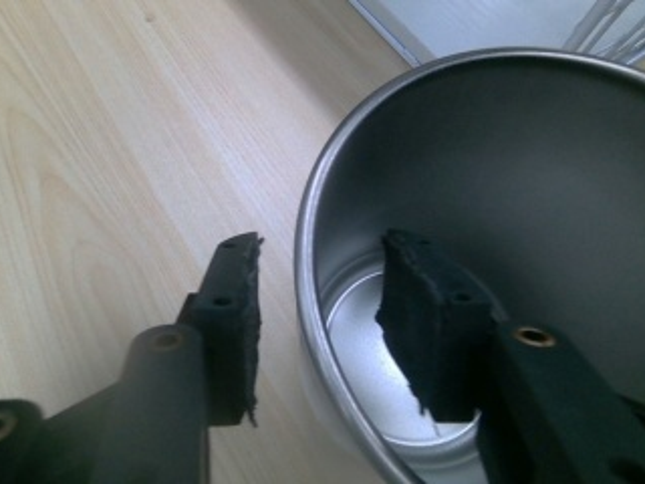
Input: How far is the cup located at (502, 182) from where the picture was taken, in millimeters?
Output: 117 mm
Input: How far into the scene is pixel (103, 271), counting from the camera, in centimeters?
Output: 17 cm
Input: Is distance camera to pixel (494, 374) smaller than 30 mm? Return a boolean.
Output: false
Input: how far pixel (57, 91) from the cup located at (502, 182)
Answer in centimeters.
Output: 20 cm
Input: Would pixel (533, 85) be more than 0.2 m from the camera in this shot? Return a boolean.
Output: false
